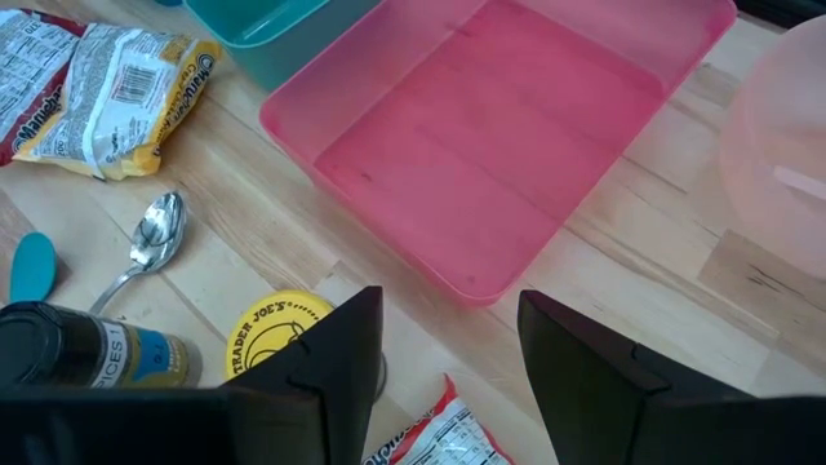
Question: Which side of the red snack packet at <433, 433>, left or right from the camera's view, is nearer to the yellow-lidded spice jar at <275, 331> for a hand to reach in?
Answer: Left.

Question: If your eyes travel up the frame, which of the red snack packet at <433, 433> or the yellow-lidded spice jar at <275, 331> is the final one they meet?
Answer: The yellow-lidded spice jar.

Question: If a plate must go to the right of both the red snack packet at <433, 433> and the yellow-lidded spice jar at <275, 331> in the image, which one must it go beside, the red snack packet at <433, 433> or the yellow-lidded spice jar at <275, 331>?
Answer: The red snack packet.

